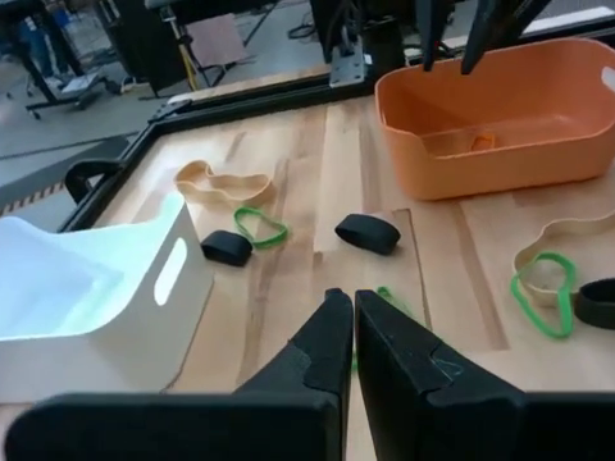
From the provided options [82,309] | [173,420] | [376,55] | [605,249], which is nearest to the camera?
[173,420]

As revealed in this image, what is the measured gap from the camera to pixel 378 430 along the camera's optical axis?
0.08 metres

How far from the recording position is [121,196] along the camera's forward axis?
524 millimetres

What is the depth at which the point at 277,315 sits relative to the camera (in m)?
0.31

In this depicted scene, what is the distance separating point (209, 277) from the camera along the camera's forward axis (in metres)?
0.35

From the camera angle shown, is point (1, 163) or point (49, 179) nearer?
point (49, 179)

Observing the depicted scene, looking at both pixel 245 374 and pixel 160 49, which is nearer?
pixel 245 374

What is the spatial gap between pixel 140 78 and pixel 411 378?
402.2cm

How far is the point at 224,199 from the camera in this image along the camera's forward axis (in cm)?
45.6

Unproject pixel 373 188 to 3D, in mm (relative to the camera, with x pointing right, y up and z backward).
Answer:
(65, 41, -412)

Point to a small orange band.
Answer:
(484, 141)

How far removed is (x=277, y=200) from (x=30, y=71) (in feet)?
14.13

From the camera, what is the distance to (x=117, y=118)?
136.05 inches

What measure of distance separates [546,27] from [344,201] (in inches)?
18.05

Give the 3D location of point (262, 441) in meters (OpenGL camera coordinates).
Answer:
(-0.004, -0.018, -0.036)

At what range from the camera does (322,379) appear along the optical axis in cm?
6.1

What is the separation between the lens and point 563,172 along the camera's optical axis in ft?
1.10

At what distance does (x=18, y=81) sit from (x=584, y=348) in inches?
226.98

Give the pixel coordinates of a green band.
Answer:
[545,292]
